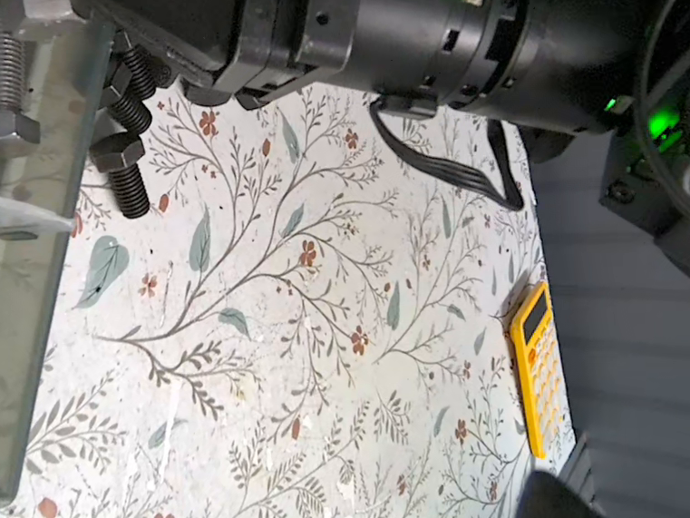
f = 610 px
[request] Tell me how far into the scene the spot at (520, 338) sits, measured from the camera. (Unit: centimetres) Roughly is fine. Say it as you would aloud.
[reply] sixty-three centimetres
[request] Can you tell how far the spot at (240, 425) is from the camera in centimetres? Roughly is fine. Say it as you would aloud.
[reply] thirty-three centimetres
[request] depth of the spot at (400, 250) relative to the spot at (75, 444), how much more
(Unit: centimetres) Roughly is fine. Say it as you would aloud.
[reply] twenty-three centimetres
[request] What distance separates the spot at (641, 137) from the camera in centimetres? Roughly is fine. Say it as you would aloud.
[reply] twenty centimetres
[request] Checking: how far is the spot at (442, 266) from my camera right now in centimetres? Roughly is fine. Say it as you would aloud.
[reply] fifty-three centimetres
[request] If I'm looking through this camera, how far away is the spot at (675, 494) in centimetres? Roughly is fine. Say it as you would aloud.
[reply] seventy-nine centimetres
